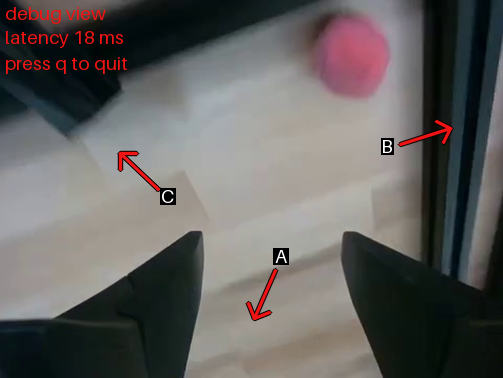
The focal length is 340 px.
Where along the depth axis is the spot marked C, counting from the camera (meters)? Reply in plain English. About 0.152 m from the camera.
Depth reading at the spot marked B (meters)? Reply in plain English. Somewhere near 0.154 m.
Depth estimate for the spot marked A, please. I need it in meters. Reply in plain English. About 0.242 m from the camera.
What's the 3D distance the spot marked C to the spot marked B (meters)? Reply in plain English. Estimated: 0.149 m.
